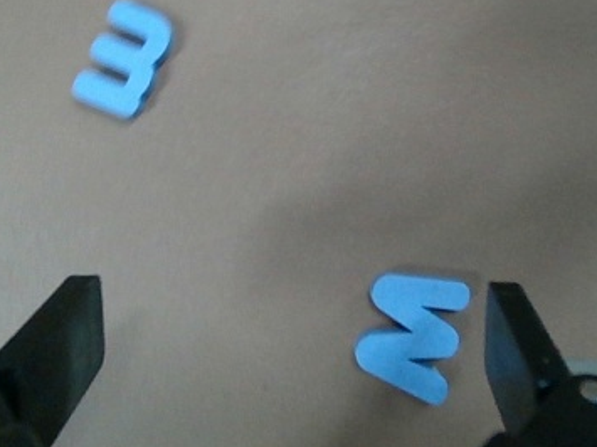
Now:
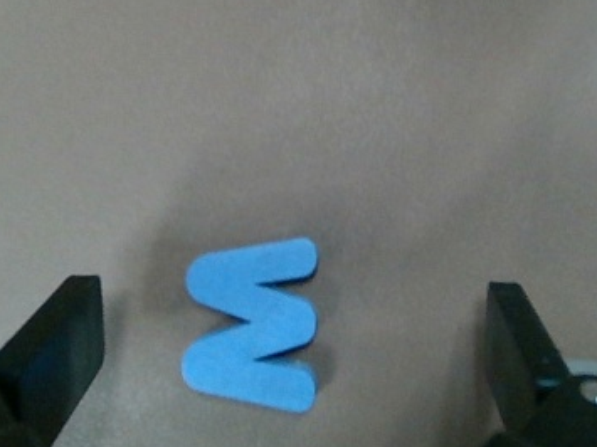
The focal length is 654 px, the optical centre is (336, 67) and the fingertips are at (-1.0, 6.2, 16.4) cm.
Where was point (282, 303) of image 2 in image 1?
[437, 325]
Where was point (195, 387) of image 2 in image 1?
[363, 366]
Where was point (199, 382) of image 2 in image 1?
[366, 363]
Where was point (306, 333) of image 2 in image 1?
[450, 351]
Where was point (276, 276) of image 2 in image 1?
[438, 305]
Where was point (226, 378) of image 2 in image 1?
[386, 367]
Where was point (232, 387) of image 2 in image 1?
[390, 374]
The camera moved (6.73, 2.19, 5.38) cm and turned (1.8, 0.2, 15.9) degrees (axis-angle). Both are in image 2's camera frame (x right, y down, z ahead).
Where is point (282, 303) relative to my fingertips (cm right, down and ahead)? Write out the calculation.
Match in image 1: (437, 325)
Lens distortion: small
Corrected for the turn = (437, 325) rotated by (-1.8, -0.2, -15.9) degrees = (506, 311)
Shift in x = 506 − 282 = 224 px
Pixels from centre = 506 − 336 = 170 px
Depth = (focal length × move right − pixels from centre × move ahead) ÷ shift = (654 × 6.73 − 170 × 5.38) ÷ 224 = (4401.42 − 914.6) ÷ 224 = 3486.82 ÷ 224 = 15.6 cm
Right of the camera = (x − centre x) × depth ÷ focal length = (282 − 336) × 15.6 ÷ 654 = -1.3 cm
Down from the camera = (y − centre y) × depth ÷ focal length = (303 − 67) × 15.6 ÷ 654 = 5.6 cm
From the fingertips = (right, down, depth) − fingertips = (-1.3, 5.6, 15.6) − (-1.0, 6.2, 16.4) = (-0.3, -0.6, -0.8) cm
Between the fingers? yes
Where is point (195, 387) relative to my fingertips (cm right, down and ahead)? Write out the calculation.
Match in image 1: (363, 366)
Lens distortion: small
Corrected for the turn = (363, 366) rotated by (-1.8, -0.2, -15.9) degrees = (446, 372)
Shift in x = 446 − 195 = 251 px
Pixels from centre = 446 − 336 = 110 px
Depth = (focal length × move right − pixels from centre × move ahead) ÷ shift = (654 × 6.73 − 110 × 5.38) ÷ 251 = (4401.42 − 591.8) ÷ 251 = 3809.62 ÷ 251 = 15.2 cm
Right of the camera = (x − centre x) × depth ÷ focal length = (195 − 336) × 15.2 ÷ 654 = -3.3 cm
Down from the camera = (y − centre y) × depth ÷ focal length = (387 − 67) × 15.2 ÷ 654 = 7.4 cm
From the fingertips = (right, down, depth) − fingertips = (-3.3, 7.4, 15.2) − (-1.0, 6.2, 16.4) = (-2.3, 1.2, -1.2) cm
Between the fingers? maybe
